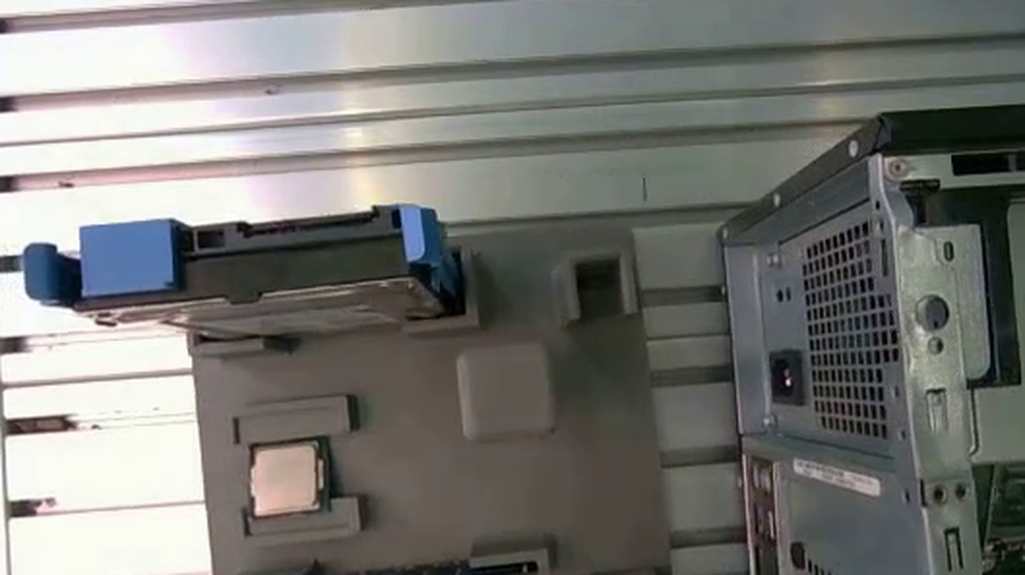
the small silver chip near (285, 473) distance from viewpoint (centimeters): 35.7
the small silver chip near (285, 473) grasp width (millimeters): 32
